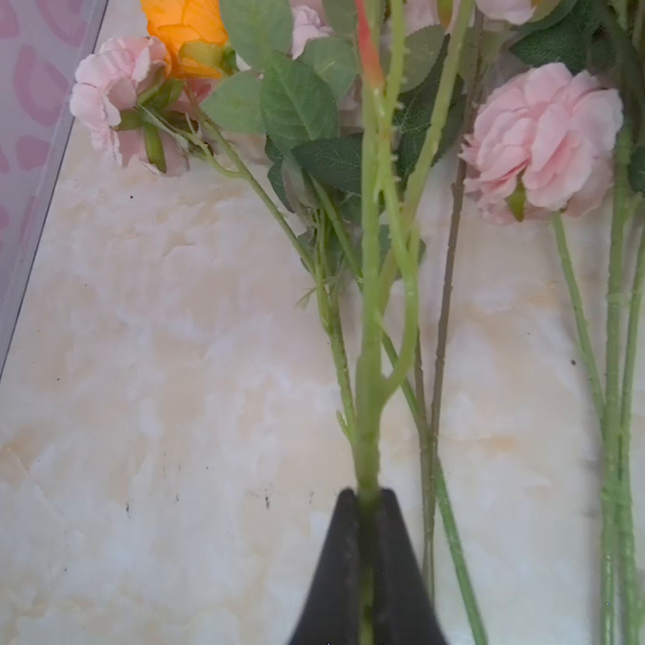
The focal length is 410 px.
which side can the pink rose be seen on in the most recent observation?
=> Right.
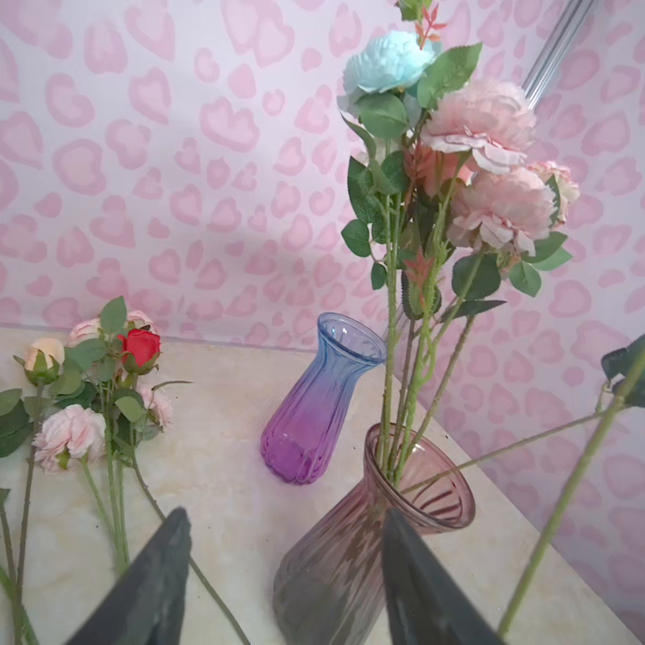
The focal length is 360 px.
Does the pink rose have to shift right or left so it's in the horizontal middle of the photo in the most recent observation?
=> Right.
